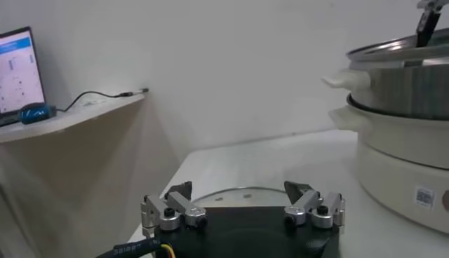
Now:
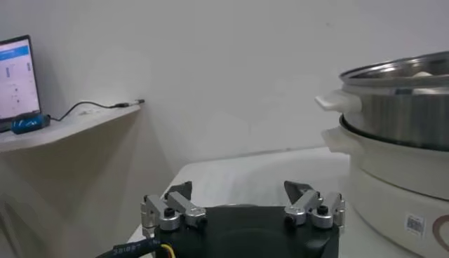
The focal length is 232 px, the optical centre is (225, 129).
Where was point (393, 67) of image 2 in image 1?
[402, 45]
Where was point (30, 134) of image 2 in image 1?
[37, 123]
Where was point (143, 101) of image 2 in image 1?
[147, 90]
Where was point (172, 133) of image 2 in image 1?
[176, 121]
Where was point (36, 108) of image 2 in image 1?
[41, 100]
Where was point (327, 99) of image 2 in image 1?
[334, 77]
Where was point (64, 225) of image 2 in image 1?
[74, 215]
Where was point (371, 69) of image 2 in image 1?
[379, 47]
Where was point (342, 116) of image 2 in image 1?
[350, 95]
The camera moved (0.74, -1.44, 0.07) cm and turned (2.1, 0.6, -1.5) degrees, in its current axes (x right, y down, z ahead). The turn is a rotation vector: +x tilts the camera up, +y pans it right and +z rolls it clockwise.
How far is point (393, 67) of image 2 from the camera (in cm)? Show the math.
Same point in image 1: (402, 45)
Lens distortion: small
Without the rotation = (402, 45) rotated by (-2.1, -0.6, 1.5) degrees = (398, 60)
Parallax in y = 60 − 67 = -7 px, too small to triangulate
Depth by eye ≈ 40.6 cm
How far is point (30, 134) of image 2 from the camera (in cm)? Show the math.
Same point in image 1: (37, 123)
Lens distortion: small
Without the rotation = (37, 123) rotated by (-2.1, -0.6, 1.5) degrees = (33, 126)
Parallax in y = 126 − 134 = -8 px, too small to triangulate
Depth by eye ≈ 44.9 cm
